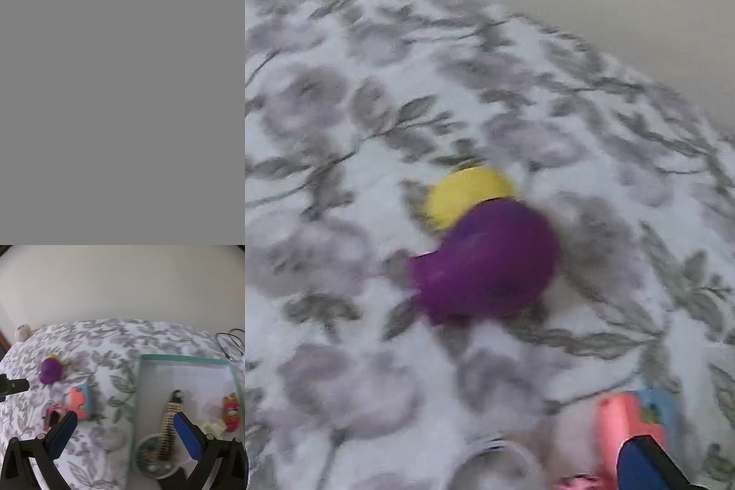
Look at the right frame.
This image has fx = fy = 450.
[request] What distance is the spot at pixel (491, 461) from the camera at in cm? Round it.
[reply] about 19 centimetres
[request] What distance is the spot at pixel (402, 218) from the camera at in cm? Round it.
[reply] about 24 centimetres
[request] What distance is the spot at pixel (294, 63) from the camera at in cm? Round it.
[reply] about 29 centimetres
[request] What distance is the spot at pixel (268, 379) from the camera at in cm? Round it.
[reply] about 18 centimetres
[request] What distance is the spot at pixel (728, 6) from the camera at in cm? Round it.
[reply] about 31 centimetres
[request] What distance is the spot at pixel (504, 484) from the camera at in cm? Round it.
[reply] about 19 centimetres
[request] In this picture, how far from the camera is the spot at pixel (340, 273) in cm? Round it.
[reply] about 22 centimetres
